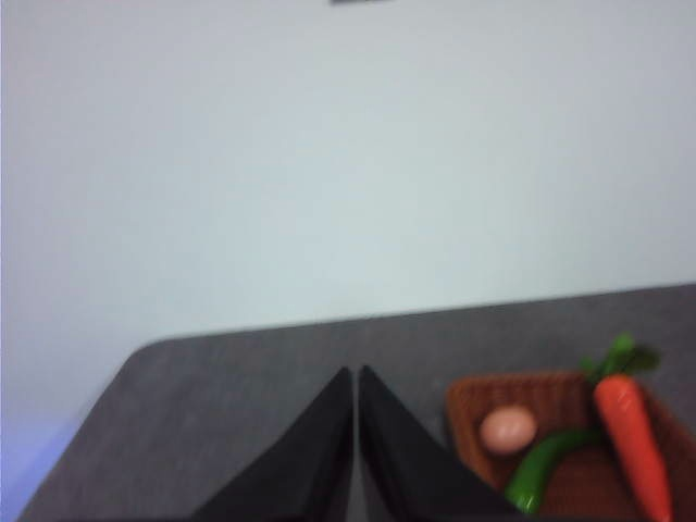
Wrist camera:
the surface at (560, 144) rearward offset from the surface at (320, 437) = 649 mm
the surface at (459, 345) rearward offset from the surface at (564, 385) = 193 mm
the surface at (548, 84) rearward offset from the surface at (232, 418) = 102 mm
